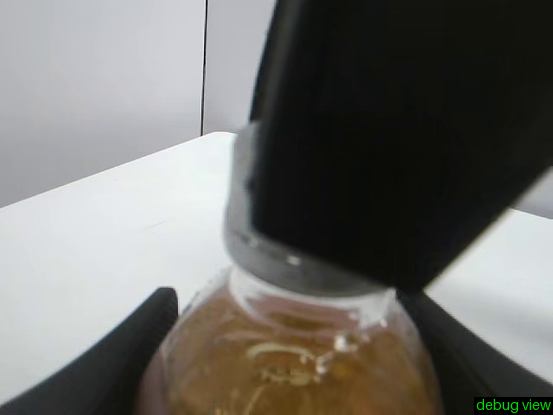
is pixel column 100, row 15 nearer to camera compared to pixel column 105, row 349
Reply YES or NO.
NO
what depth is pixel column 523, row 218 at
21.5 inches
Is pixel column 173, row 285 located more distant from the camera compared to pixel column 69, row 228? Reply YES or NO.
NO
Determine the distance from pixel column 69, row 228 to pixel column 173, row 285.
5.3 inches
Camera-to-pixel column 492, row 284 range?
15.9 inches
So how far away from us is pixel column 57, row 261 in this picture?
14.1 inches
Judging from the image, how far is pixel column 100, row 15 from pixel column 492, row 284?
22.3 inches
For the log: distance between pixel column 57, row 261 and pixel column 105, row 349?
12.3 inches
